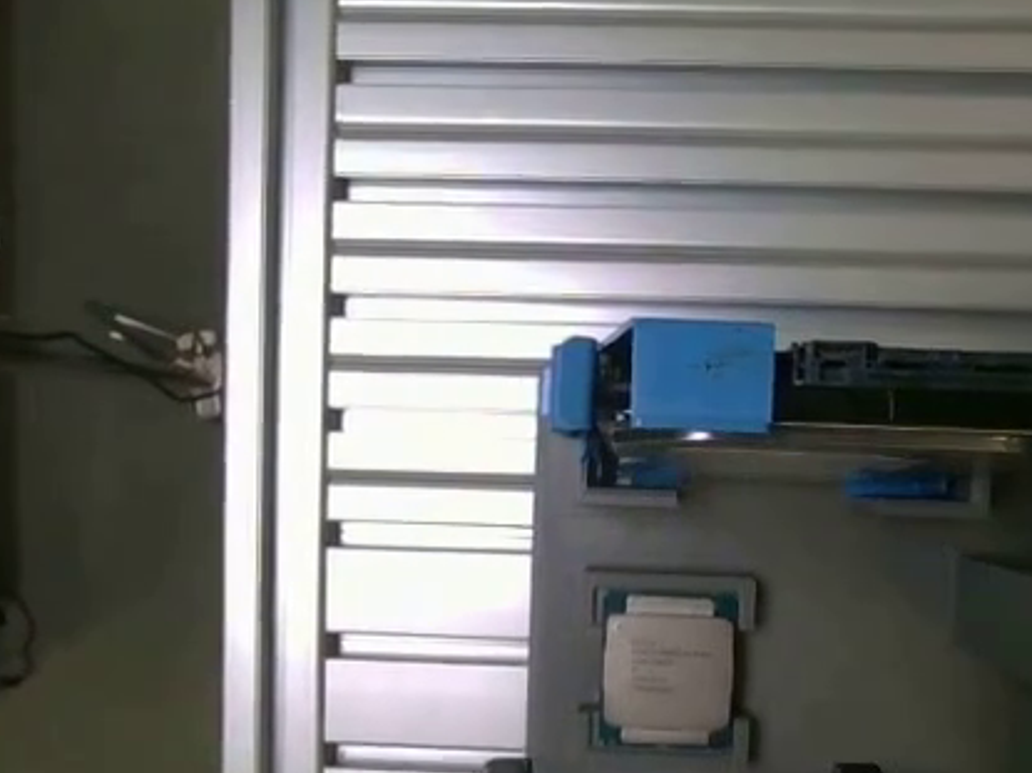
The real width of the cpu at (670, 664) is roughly 4 centimetres.
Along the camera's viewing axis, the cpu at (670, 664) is 32 centimetres out.
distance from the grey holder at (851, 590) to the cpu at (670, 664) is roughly 7 centimetres
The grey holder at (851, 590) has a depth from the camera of 33 centimetres.
